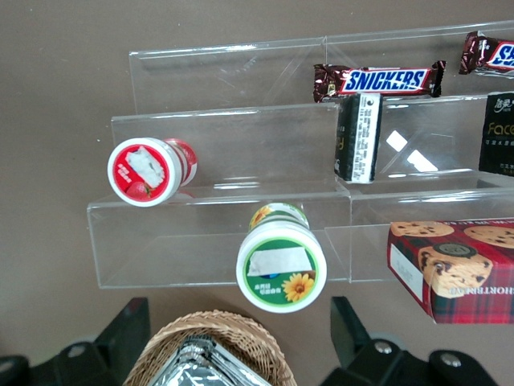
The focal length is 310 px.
| the red-lidded bottle left-right offset from the jaws | left by 80 mm |
| lateral correction for the green gum | right |
| the cookie box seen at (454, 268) left or right of hand | right |
| fingertip plane to the red-lidded bottle | 94 mm |
| distance from camera to the green gum | 185 mm |
| the cookie box axial distance ahead of gripper | 28 mm |
